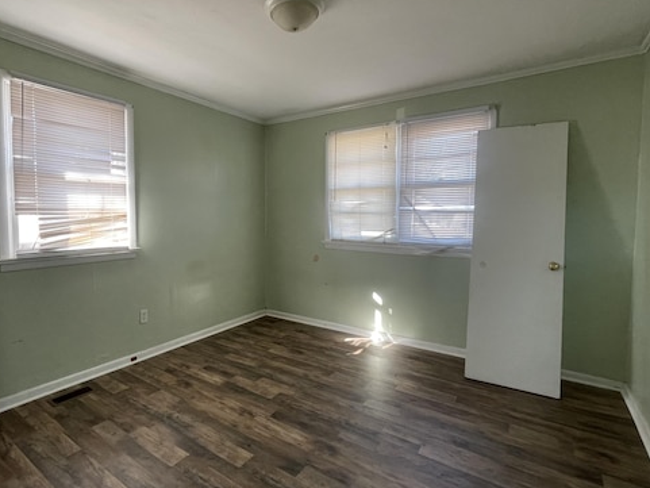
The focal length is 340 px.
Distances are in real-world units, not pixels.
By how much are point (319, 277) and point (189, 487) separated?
2.65 m

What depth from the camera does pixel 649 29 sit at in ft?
7.89

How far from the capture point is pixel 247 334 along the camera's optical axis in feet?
12.2

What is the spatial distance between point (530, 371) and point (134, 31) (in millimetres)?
3733

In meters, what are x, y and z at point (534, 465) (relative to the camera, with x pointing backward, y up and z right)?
(-1.97, -1.18, 1.09)

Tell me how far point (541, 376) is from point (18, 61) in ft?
14.3

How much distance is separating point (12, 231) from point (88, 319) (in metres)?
0.86

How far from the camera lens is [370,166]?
145 inches

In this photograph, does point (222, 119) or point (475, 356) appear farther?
point (222, 119)

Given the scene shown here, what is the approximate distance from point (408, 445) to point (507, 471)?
485 millimetres

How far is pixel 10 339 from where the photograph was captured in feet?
6.72

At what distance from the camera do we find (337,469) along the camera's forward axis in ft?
5.91

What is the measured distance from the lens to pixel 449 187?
3311 mm

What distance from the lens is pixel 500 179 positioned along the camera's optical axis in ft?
9.48

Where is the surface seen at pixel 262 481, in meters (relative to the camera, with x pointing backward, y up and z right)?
(-1.67, -1.19, -0.32)

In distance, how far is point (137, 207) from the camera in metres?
2.81

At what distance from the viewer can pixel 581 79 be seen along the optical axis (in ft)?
9.30

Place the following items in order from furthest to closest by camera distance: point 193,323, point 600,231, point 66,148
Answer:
point 193,323
point 600,231
point 66,148

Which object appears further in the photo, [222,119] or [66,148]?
[222,119]

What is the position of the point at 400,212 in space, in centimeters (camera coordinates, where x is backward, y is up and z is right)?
(-355, 32, 74)

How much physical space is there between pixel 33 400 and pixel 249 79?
304 centimetres

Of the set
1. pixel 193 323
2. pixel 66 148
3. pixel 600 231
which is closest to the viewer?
pixel 66 148
